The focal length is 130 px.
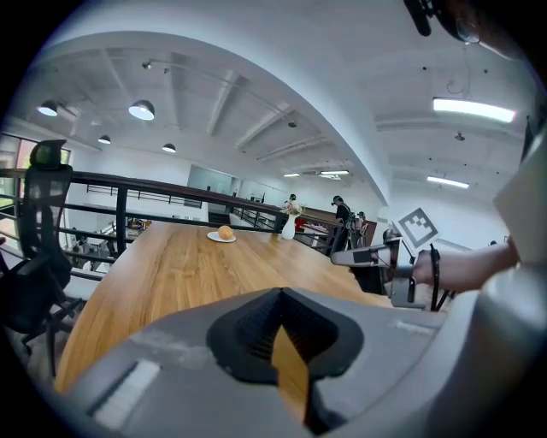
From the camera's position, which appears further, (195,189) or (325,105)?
(325,105)

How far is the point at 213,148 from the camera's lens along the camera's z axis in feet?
17.018

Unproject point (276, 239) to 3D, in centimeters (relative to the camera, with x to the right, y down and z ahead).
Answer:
(0.9, 14.1, 97.0)

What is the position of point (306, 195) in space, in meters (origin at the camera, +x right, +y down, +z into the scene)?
(1.524, -1.233, 6.164)

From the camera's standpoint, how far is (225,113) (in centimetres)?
342.5

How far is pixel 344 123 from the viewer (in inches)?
59.26

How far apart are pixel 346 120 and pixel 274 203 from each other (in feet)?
15.978

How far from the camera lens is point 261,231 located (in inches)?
45.98

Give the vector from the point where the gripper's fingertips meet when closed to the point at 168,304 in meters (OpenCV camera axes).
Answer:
(-0.231, 0.124, 0.086)

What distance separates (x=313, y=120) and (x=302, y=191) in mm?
5085

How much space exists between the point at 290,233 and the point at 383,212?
491.6 centimetres

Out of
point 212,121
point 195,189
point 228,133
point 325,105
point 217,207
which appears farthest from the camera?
point 217,207

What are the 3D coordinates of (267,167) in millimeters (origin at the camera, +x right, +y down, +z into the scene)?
(-376, -2738, 6324)

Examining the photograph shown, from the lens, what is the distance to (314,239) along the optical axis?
2460mm

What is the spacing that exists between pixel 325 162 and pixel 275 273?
5.537 metres

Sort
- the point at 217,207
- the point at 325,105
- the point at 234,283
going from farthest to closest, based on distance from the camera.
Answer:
the point at 217,207, the point at 325,105, the point at 234,283

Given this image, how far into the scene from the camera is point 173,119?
138.49 inches

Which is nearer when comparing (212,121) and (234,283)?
(234,283)

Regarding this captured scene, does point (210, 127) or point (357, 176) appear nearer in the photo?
point (210, 127)

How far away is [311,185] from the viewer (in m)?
6.127

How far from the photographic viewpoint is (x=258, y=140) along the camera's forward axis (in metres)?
4.699

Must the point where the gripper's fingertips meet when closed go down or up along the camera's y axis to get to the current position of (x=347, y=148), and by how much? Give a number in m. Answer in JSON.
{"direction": "up", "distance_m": 1.165}

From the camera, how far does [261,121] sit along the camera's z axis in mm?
3585

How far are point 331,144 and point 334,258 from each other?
15.163ft

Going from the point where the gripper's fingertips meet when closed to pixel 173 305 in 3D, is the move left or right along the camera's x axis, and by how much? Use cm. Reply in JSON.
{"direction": "left", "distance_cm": 22.2}

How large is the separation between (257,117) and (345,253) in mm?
4734

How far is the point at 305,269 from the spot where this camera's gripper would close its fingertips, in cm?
49.8
